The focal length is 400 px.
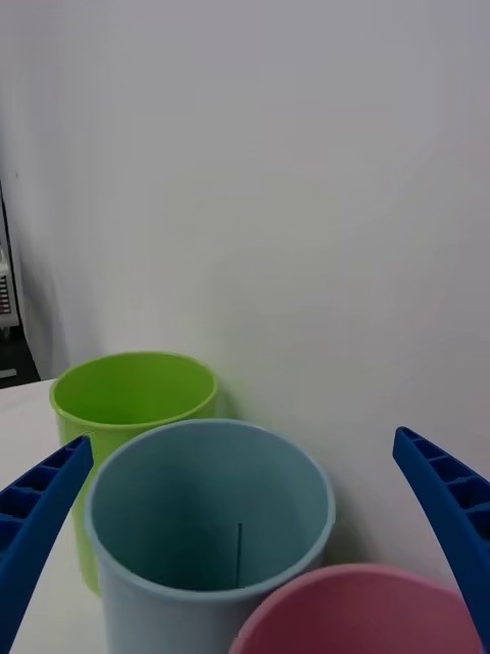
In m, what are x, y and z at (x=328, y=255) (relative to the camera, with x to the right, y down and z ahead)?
(0.064, -0.054, 0.296)

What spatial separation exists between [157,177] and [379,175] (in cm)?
35.8

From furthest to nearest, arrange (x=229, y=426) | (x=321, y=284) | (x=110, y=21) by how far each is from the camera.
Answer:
(x=110, y=21) → (x=229, y=426) → (x=321, y=284)

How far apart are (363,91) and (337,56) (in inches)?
1.43

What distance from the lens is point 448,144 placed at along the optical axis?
211 millimetres

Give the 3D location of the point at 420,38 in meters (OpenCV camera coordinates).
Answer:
(0.098, -0.159, 0.216)

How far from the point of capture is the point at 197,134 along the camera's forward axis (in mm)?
429

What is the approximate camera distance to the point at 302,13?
28.4 cm

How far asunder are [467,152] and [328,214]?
0.333 ft

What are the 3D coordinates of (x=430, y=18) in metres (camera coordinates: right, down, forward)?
(0.101, -0.165, 0.211)

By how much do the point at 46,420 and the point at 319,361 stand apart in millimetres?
602

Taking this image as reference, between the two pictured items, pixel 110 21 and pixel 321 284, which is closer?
pixel 321 284

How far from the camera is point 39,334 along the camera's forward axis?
2.058 m

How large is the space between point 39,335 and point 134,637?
2089 millimetres

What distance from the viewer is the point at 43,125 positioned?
111.7cm

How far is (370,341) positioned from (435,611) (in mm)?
155

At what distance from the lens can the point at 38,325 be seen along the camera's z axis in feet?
6.714

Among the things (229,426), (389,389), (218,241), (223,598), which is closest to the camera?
(223,598)

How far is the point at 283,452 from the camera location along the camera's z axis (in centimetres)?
33.1

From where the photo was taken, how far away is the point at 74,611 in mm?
405

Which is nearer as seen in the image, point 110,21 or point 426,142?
point 426,142

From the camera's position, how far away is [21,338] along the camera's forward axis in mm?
3144

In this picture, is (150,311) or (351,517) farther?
(150,311)
